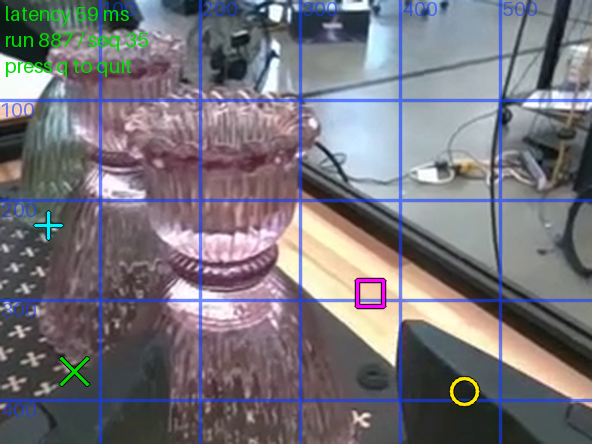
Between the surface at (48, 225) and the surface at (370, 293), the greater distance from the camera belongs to the surface at (370, 293).
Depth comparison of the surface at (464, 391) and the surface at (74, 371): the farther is the surface at (74, 371).
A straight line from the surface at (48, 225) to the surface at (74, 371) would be 0.087 meters long.
